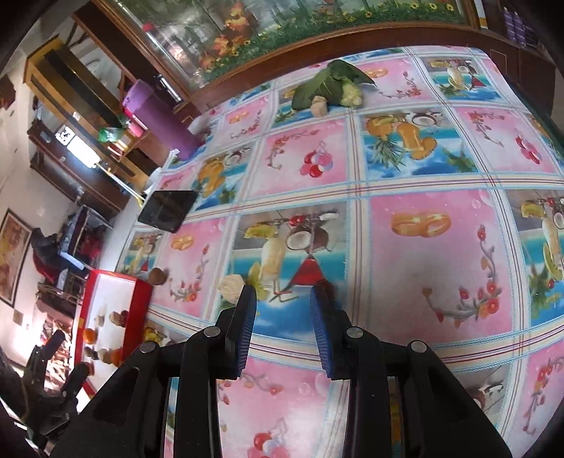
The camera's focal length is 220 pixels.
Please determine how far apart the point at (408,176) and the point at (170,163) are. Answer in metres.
0.505
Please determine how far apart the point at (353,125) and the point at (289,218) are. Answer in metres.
0.156
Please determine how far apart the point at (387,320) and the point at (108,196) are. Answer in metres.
4.046
